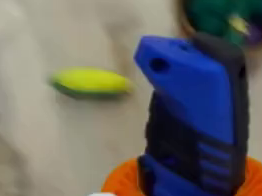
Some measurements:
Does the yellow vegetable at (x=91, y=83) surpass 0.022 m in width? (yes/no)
yes

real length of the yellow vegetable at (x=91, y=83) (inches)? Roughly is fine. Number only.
4

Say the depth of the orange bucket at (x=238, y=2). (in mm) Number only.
462

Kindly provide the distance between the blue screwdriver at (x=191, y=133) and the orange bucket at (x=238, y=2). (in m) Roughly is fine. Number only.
0.36

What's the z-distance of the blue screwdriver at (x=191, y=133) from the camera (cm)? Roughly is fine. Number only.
15

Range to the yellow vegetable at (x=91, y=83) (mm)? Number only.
439

